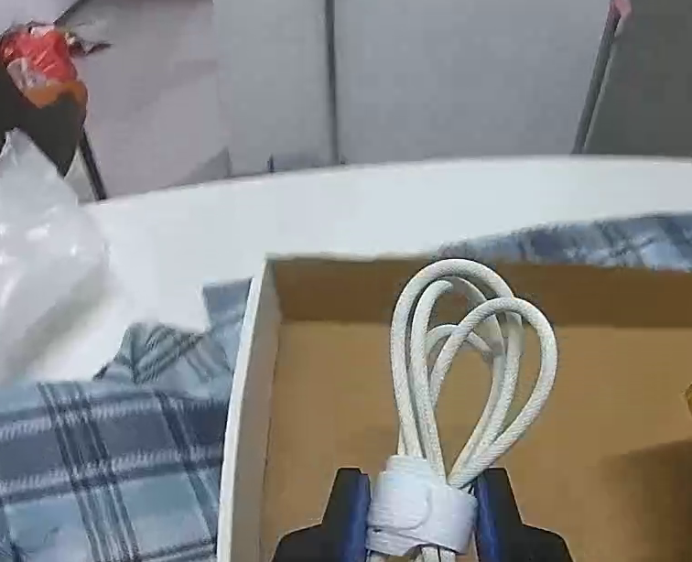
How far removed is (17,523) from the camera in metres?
0.149

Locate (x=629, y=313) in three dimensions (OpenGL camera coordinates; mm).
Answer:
(129, -13, -234)

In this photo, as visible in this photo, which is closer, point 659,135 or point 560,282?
point 560,282

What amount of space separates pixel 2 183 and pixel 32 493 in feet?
0.572

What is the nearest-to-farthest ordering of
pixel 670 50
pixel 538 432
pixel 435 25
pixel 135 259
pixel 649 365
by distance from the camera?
pixel 538 432, pixel 649 365, pixel 135 259, pixel 670 50, pixel 435 25

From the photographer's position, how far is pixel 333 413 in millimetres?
212

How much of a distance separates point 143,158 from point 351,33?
85.1cm

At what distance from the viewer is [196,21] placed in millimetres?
2523

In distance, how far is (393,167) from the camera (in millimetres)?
341

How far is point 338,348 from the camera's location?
0.763ft

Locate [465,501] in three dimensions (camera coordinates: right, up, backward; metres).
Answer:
(0.024, -0.045, -0.106)

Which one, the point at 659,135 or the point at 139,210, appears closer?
the point at 139,210

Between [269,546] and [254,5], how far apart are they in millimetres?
1183

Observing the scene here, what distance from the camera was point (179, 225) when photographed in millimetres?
307

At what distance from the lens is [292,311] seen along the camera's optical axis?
0.770 feet

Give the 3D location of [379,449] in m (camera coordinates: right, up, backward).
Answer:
(0.012, -0.062, -0.202)

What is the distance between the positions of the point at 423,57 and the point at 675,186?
987 mm

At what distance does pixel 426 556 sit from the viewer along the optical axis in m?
0.102

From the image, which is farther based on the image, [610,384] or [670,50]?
[670,50]

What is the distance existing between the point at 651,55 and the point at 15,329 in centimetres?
125.8

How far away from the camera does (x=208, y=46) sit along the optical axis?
2285mm

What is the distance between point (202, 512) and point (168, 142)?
1750 millimetres

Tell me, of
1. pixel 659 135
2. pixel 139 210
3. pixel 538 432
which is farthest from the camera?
pixel 659 135
